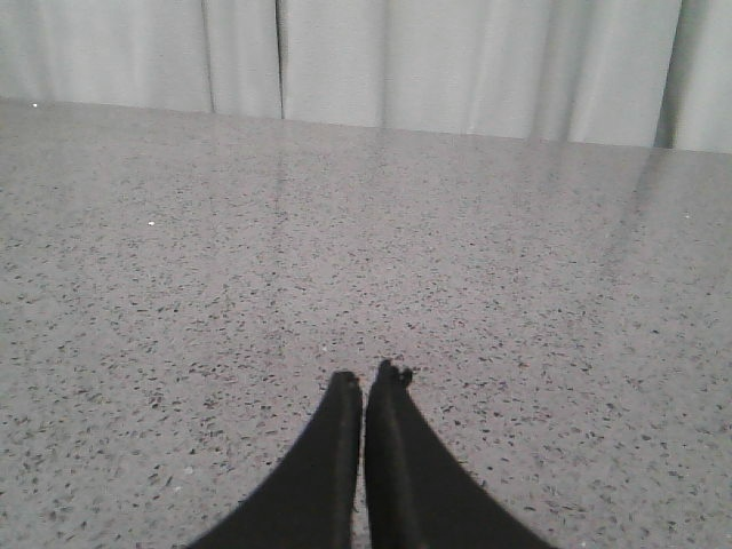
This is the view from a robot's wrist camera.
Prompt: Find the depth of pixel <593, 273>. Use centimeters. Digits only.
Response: 33

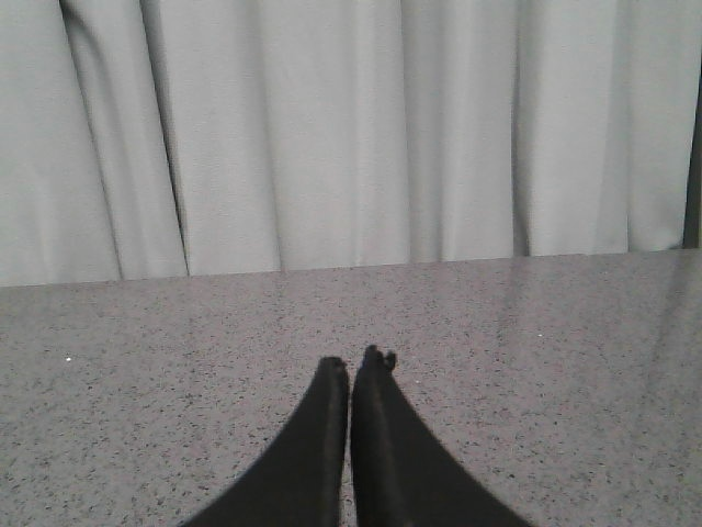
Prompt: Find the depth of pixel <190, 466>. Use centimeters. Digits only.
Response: 33

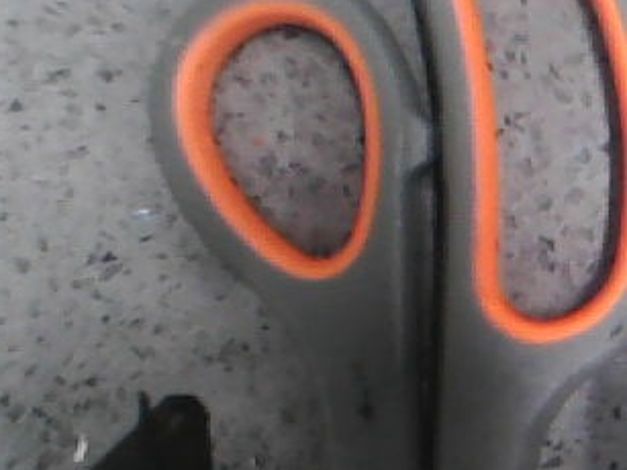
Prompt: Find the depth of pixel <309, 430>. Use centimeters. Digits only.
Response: 16

